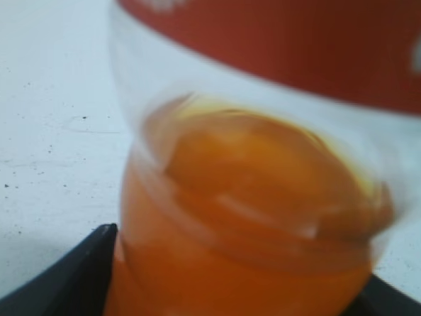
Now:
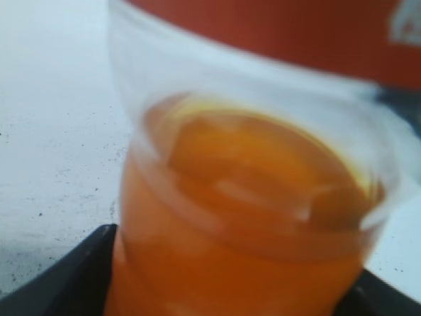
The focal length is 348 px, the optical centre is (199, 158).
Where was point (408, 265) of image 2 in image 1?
out of view
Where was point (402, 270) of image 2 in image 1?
out of view
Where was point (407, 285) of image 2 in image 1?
out of view
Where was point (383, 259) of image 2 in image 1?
out of view
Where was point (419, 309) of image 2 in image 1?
on the gripper
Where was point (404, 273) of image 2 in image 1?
out of view
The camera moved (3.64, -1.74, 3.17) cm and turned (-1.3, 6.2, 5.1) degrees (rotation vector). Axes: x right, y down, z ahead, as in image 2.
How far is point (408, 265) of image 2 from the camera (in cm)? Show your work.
In image 1: out of view, so can't triangulate
Estimated depth: about 18.1 cm
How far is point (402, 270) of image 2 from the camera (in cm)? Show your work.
In image 1: out of view, so can't triangulate
Estimated depth: about 17.8 cm
